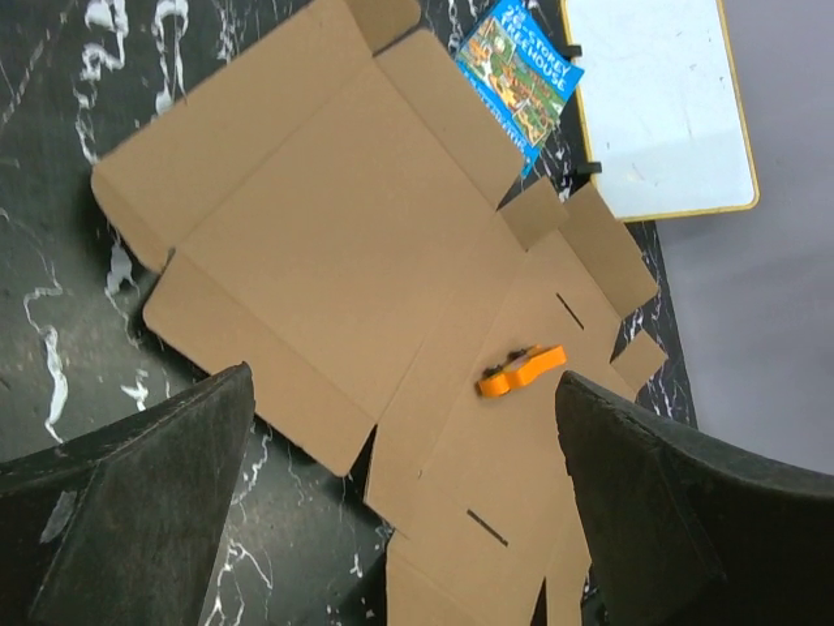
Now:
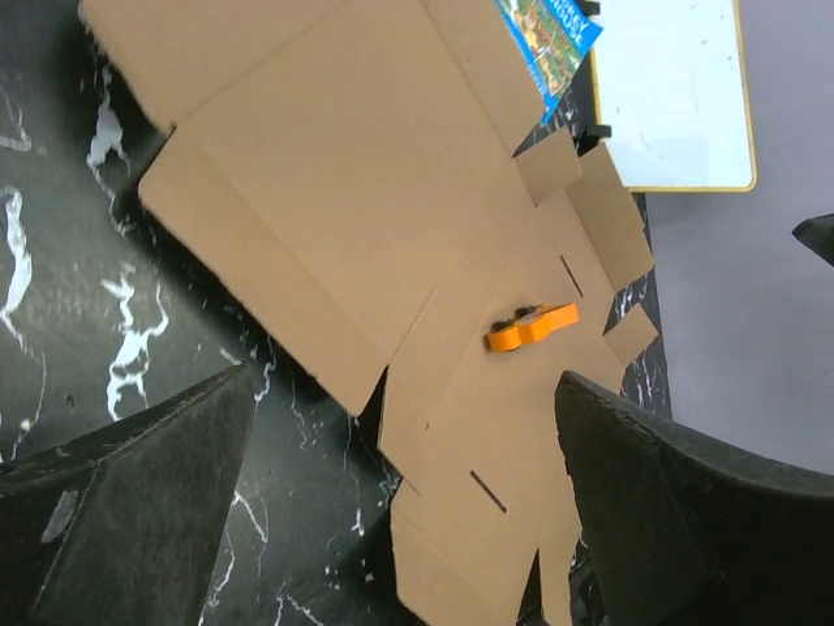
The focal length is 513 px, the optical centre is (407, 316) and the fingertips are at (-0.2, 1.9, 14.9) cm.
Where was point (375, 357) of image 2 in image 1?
[363, 418]
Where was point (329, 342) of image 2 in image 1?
[316, 413]
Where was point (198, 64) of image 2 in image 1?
[191, 194]
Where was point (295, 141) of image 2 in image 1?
[280, 240]
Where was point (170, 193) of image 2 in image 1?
[169, 312]
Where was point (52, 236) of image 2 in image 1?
[81, 358]
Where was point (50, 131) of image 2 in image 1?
[75, 275]
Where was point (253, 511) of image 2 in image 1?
[258, 563]
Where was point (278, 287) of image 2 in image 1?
[267, 372]
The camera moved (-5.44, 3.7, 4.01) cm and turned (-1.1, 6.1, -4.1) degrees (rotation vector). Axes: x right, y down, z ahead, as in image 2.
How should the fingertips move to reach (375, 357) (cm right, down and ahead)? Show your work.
Same point in image 1: (363, 418)
Lens distortion: small
Corrected for the turn = (363, 418) rotated by (1.1, -6.1, 4.1) degrees = (301, 404)
Parallax in x = 301 - 375 = -74 px
Pixels from centre = 301 - 407 = -106 px
Depth = (focal length * move right - pixels from centre * move ahead) / parallax = (513 * (-5.44) - (-106) * 4.01) / (-74) = (-2790.72 - (-425.06)) / (-74) = -2365.66 / (-74) = 32.0 cm
Right of the camera = (x - centre x) * depth / focal length = (375 - 407) * 32.0 / 513 = -2.0 cm
Down from the camera = (y - centre y) * depth / focal length = (357 - 316) * 32.0 / 513 = 2.6 cm
Offset = (right, down, depth) - fingertips = (-2.0, 2.6, 32.0) - (-0.2, 1.9, 14.9) = (-1.8, 0.7, 17.1) cm
Between the fingers? no
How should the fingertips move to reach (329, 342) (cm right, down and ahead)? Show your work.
Same point in image 1: (316, 413)
Lens distortion: small
Corrected for the turn = (316, 413) rotated by (1.1, -6.1, 4.1) degrees = (252, 396)
Parallax in x = 252 - 329 = -77 px
Pixels from centre = 252 - 407 = -155 px
Depth = (focal length * move right - pixels from centre * move ahead) / parallax = (513 * (-5.44) - (-155) * 4.01) / (-77) = (-2790.72 - (-621.55)) / (-77) = -2169.17 / (-77) = 28.2 cm
Right of the camera = (x - centre x) * depth / focal length = (329 - 407) * 28.2 / 513 = -4.3 cm
Down from the camera = (y - centre y) * depth / focal length = (342 - 316) * 28.2 / 513 = 1.4 cm
Offset = (right, down, depth) - fingertips = (-4.3, 1.4, 28.2) - (-0.2, 1.9, 14.9) = (-4.1, -0.5, 13.3) cm
Between the fingers? no
